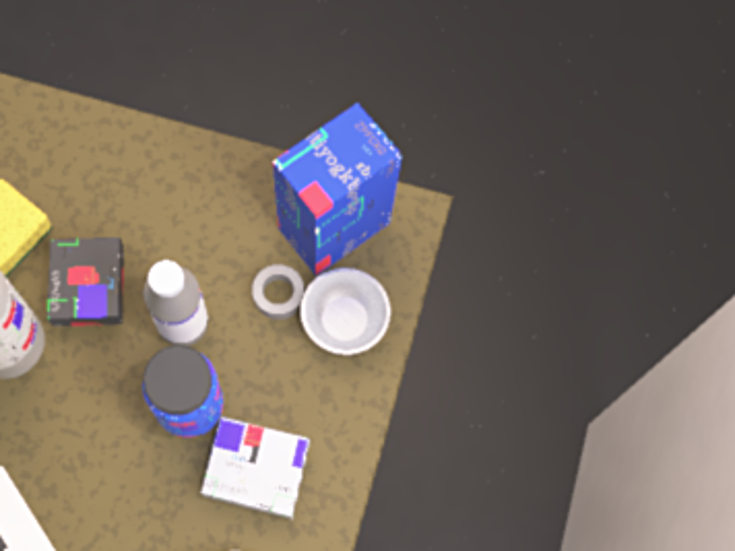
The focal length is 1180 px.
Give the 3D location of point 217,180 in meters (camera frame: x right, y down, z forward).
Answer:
(-0.156, -0.099, 1.224)

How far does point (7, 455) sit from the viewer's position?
1126 millimetres

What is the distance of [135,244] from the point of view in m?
1.198

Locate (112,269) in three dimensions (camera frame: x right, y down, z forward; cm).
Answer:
(-25.4, -0.5, 115.8)

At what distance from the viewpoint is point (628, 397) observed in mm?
1715

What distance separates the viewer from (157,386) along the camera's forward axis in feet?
3.423

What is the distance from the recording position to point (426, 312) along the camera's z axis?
202.3cm

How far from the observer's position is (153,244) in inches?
47.20

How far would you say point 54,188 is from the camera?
121.3 cm

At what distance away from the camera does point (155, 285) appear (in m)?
1.033

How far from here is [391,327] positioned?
3.883ft

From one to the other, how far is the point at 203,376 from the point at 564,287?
1.108 m

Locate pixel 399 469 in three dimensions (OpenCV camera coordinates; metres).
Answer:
(0.048, 0.310, 1.940)
